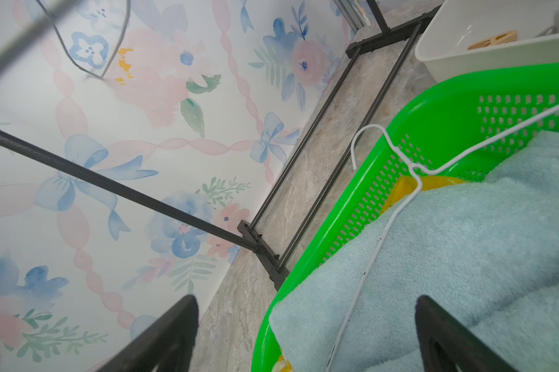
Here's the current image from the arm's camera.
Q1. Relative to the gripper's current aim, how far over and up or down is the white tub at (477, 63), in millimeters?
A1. right 216, then up 84

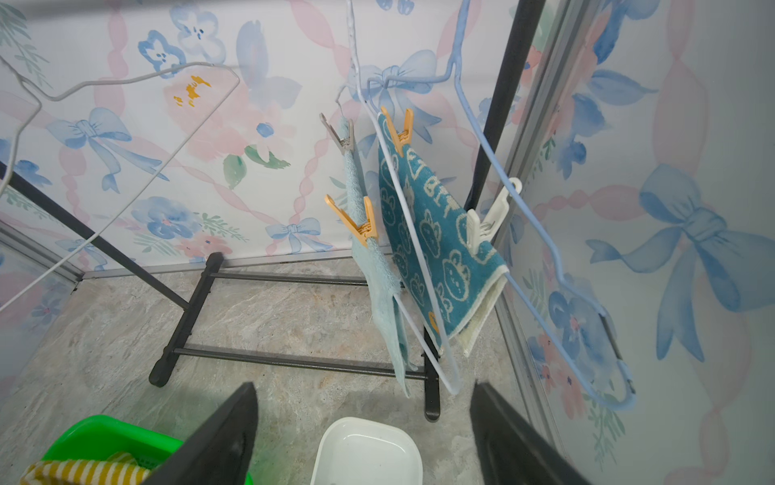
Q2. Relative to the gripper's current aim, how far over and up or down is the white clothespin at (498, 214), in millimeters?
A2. right 104, then up 7

